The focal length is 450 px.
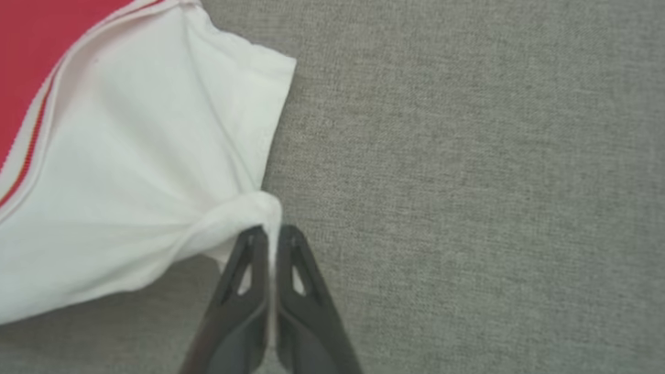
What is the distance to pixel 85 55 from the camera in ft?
0.51

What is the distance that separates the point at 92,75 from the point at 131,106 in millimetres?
23

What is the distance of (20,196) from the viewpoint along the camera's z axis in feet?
0.46

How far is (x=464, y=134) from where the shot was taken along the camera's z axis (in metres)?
0.17

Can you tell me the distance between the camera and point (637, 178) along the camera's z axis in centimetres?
17.2

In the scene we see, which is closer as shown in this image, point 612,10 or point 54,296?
point 54,296

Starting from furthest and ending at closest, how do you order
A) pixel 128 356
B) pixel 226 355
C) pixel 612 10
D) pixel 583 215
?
pixel 612 10 → pixel 583 215 → pixel 128 356 → pixel 226 355

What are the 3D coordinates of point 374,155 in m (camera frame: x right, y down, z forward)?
(0.015, -0.012, 0.170)

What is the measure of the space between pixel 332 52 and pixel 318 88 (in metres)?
0.02

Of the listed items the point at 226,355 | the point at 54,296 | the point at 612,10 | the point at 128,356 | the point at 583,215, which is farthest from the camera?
the point at 612,10

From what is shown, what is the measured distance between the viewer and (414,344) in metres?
0.15

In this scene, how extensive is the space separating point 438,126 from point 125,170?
113 mm

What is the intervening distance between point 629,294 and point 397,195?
0.08 m

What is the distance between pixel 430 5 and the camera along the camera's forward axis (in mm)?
191

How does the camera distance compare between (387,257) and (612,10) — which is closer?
(387,257)

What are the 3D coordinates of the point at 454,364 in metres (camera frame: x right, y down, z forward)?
(0.039, 0.057, 0.151)

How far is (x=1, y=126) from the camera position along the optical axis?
0.524 ft

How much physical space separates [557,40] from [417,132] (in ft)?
0.22

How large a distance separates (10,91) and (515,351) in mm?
211

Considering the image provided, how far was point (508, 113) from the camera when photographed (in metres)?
0.18

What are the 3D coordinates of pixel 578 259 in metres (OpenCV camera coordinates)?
(0.080, 0.024, 0.162)

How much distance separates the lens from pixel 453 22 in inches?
7.42
